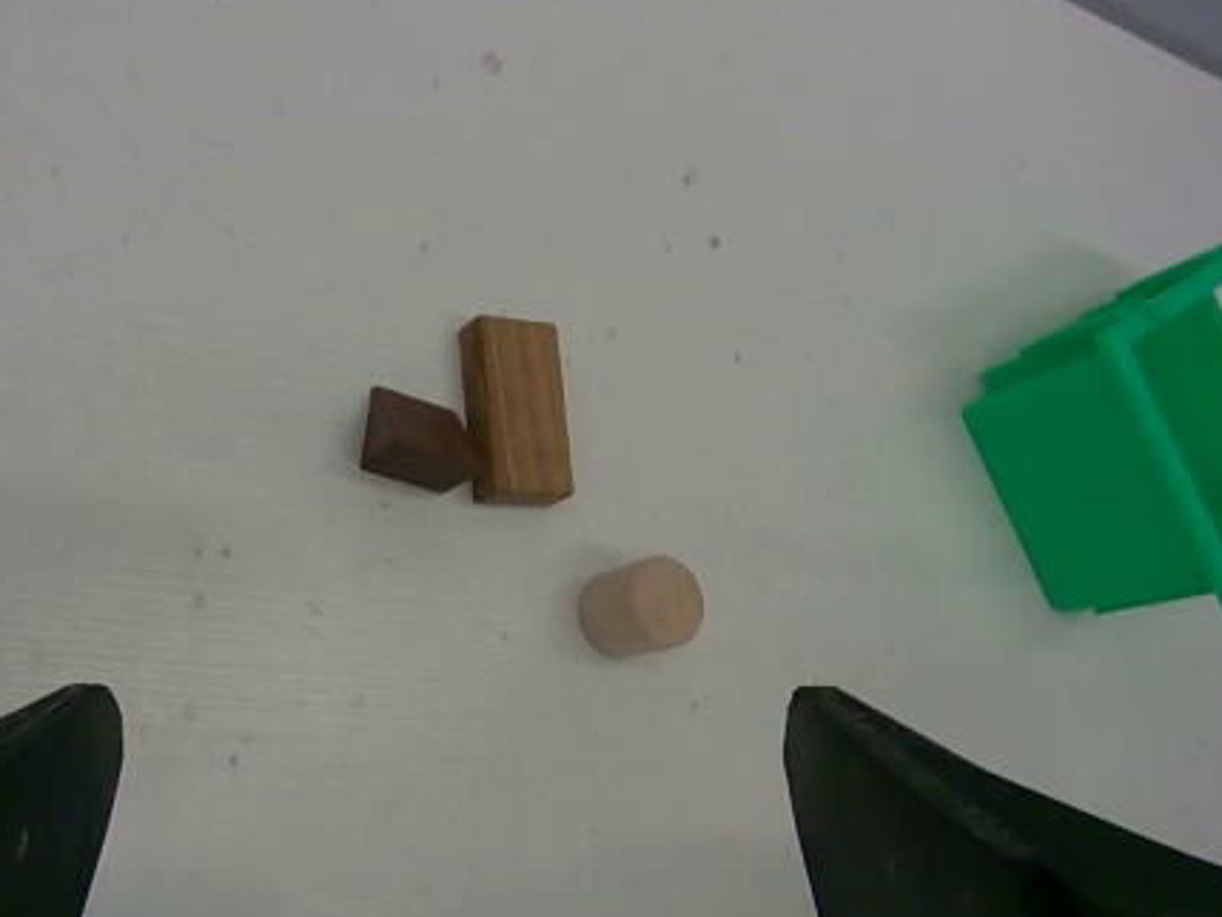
If the brown block at [514, 357] marks the destination, how far should the short tan cylinder at [639, 608] travel left/right, up/down and forward/back as the camera sees it?
A) right: 4 cm / down: 8 cm / forward: 1 cm B) left: 4 cm / down: 8 cm / forward: 1 cm C) left: 4 cm / up: 8 cm / forward: 1 cm D) right: 4 cm / up: 8 cm / forward: 1 cm
-> C
Is the brown block at [514, 357] too wide relative to a 2 cm gripper opening?
A) Yes B) No
-> A
Looking at this image, is the short tan cylinder narrow enough for a gripper whose fingers open to 8.4 cm?
A) No B) Yes
-> B
